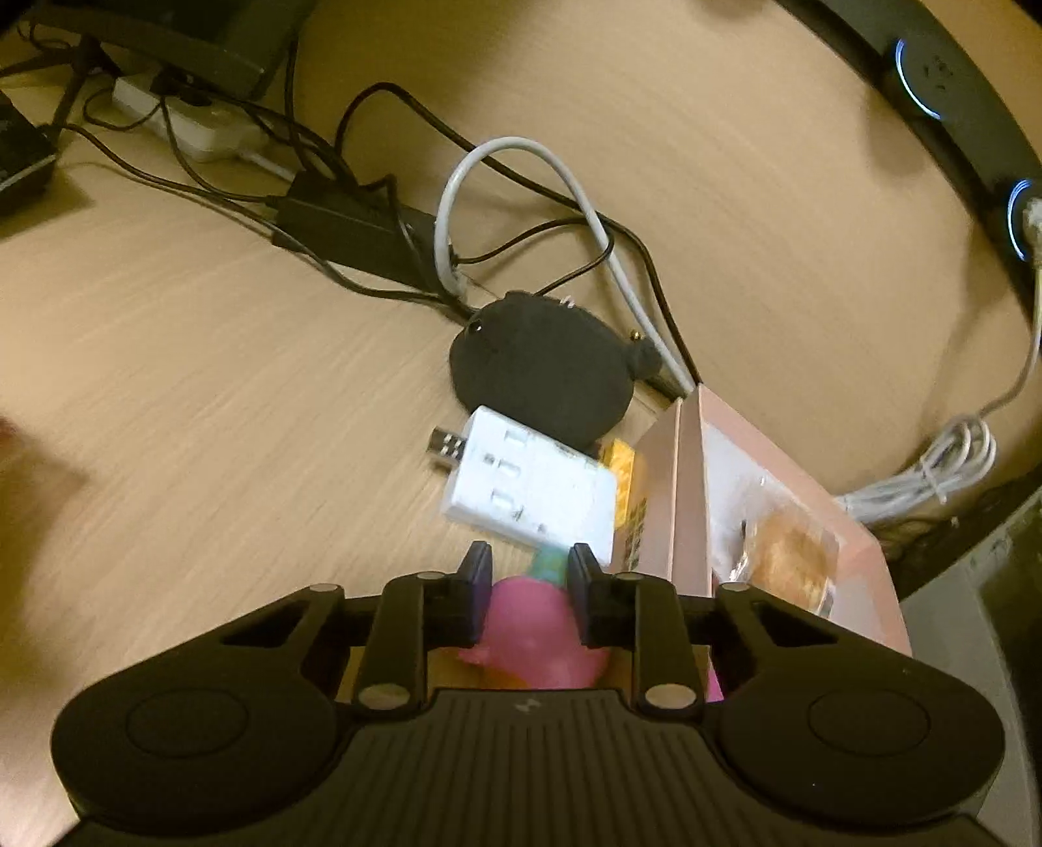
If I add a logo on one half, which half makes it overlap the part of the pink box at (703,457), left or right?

right

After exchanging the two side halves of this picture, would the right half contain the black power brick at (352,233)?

yes

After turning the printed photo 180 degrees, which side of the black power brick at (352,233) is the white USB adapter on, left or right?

left

